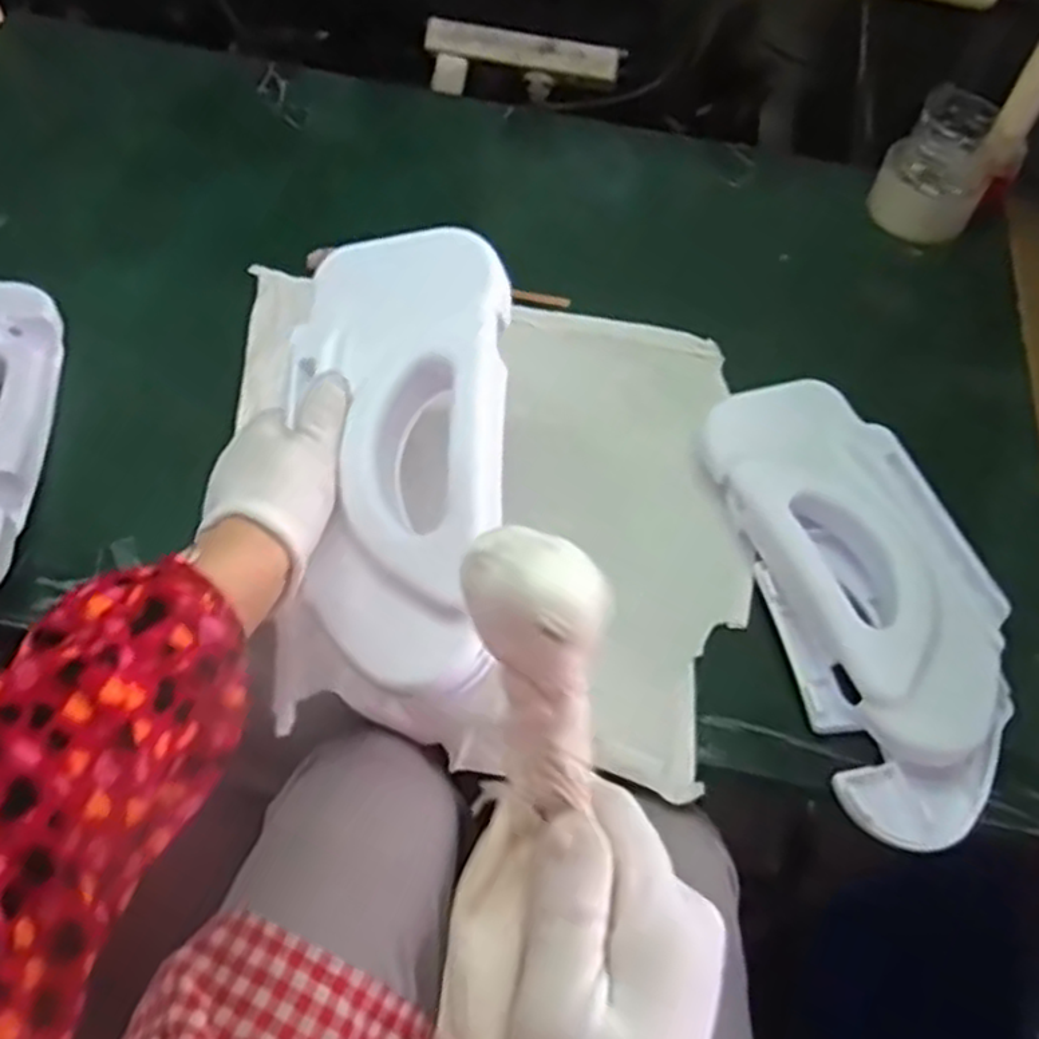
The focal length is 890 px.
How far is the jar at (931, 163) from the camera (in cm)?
74.7
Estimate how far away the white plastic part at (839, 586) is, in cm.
54.7
